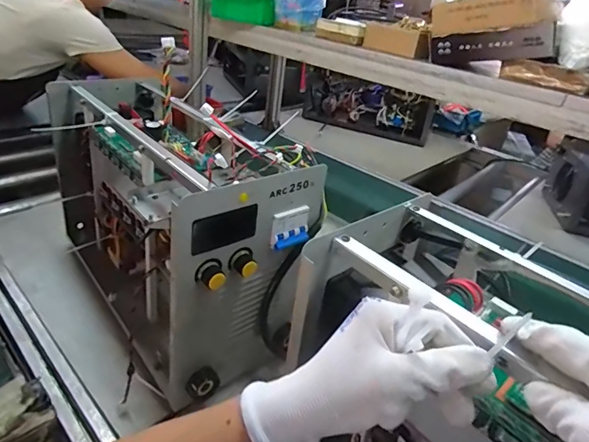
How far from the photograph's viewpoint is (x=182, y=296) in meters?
0.462

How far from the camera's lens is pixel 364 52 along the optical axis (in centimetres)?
87.6

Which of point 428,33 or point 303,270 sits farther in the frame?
point 428,33

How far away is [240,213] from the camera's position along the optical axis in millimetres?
445

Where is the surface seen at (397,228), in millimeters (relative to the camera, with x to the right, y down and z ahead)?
(110, 7, 450)

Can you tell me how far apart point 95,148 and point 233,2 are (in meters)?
0.622

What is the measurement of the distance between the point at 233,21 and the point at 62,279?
785mm

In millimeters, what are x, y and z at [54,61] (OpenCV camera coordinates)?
(-633, -422, 1056)

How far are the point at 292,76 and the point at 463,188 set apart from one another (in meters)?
1.005

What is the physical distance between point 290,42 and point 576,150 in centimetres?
90.2

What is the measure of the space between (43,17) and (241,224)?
982 millimetres

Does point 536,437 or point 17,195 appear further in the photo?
point 17,195

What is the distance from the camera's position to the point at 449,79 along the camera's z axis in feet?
2.479

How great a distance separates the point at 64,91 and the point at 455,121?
1.596 meters

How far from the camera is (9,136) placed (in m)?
1.300

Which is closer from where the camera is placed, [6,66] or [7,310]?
[7,310]

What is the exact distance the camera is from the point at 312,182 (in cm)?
50.2

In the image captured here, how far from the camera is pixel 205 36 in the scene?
3.876ft

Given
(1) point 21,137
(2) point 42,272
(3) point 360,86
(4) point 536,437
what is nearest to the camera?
(4) point 536,437

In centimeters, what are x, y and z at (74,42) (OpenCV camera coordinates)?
(-55.7, -45.2, 101.1)

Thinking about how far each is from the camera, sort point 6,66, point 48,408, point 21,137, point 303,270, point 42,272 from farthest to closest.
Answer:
1. point 21,137
2. point 6,66
3. point 42,272
4. point 48,408
5. point 303,270

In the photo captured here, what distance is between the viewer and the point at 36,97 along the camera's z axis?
46.07 inches

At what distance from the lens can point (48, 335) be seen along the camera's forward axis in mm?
649
